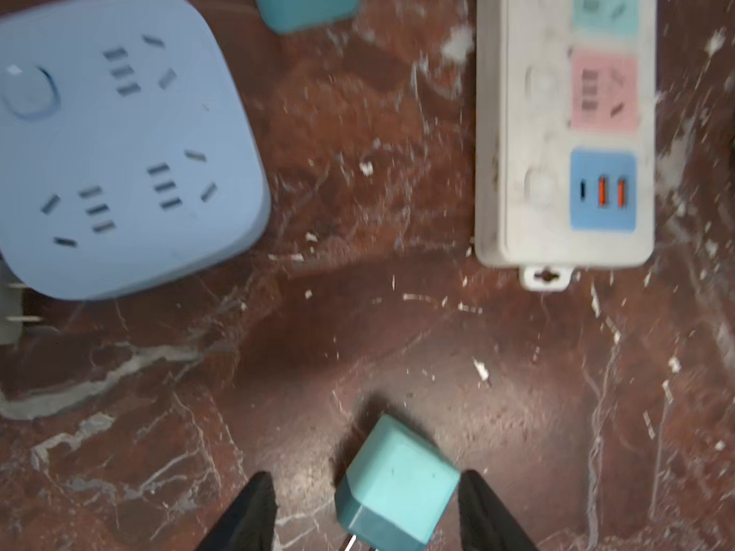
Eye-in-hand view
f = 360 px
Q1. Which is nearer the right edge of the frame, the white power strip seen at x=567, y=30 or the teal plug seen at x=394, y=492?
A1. the white power strip

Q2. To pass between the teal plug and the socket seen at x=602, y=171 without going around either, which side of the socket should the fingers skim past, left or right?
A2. left

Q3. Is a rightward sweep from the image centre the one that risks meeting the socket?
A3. yes

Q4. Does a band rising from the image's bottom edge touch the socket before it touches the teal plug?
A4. no

